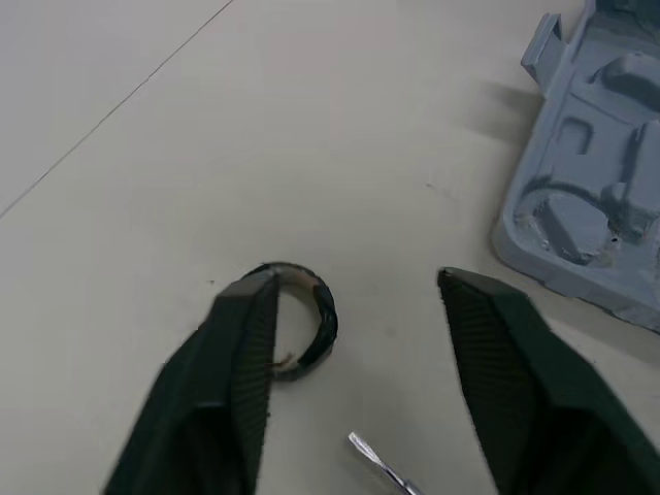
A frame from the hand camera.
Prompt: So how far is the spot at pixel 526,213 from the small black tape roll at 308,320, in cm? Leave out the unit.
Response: 9.8

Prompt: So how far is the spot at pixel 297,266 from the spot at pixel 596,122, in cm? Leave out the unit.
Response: 15.3

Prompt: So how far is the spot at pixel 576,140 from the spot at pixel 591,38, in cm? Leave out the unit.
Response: 7.6

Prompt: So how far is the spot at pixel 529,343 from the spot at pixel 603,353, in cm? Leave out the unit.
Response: 10.9

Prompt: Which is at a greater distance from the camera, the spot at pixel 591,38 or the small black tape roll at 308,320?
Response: spot at pixel 591,38

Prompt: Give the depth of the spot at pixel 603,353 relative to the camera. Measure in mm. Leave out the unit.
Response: 147

